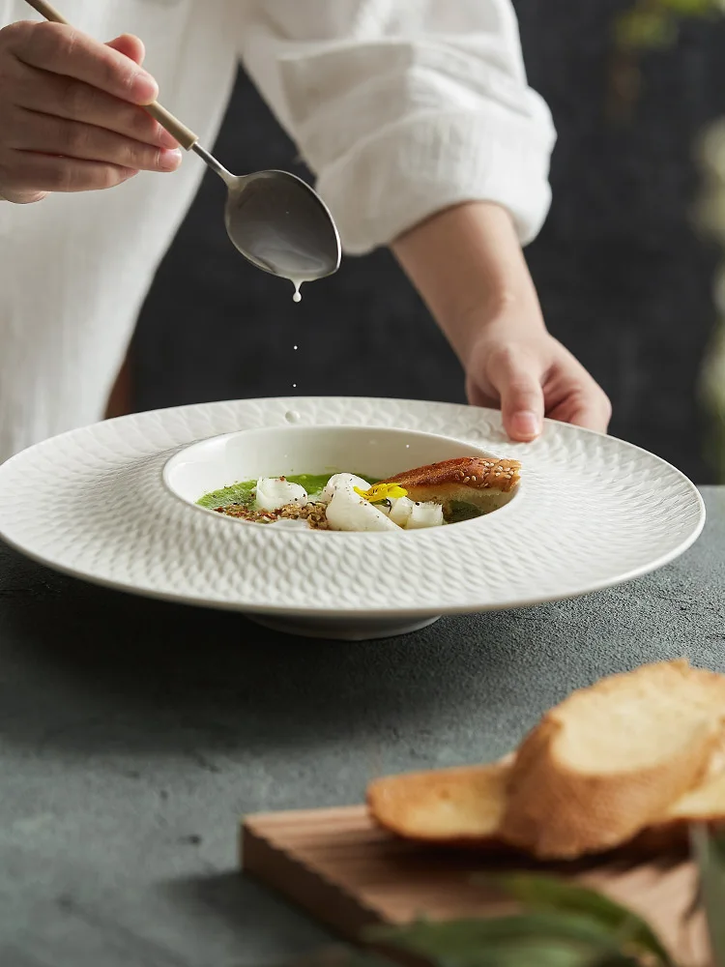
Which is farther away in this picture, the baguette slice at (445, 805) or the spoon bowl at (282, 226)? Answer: It's the spoon bowl.
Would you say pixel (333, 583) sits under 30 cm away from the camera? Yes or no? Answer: No.
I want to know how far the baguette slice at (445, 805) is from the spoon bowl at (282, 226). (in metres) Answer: About 0.363 m, straight-line.
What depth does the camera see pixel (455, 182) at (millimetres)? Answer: I'd say 944 mm.
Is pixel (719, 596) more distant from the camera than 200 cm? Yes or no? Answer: No.
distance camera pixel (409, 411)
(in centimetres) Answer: Estimated at 85.1 cm.
